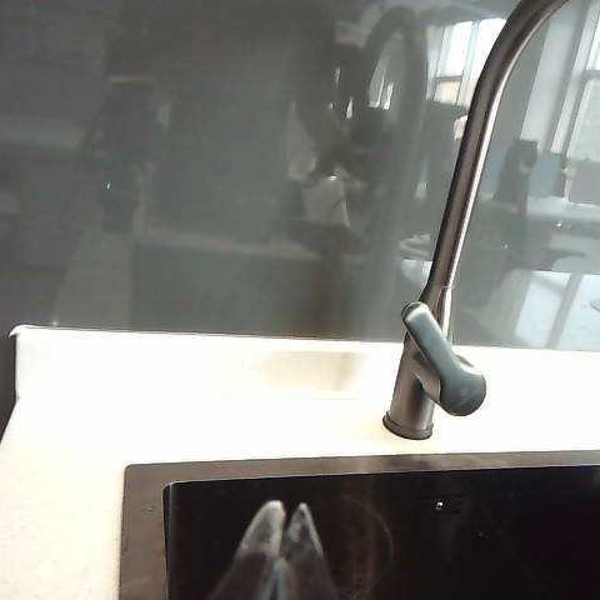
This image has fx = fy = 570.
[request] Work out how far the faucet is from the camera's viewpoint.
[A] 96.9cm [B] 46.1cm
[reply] B
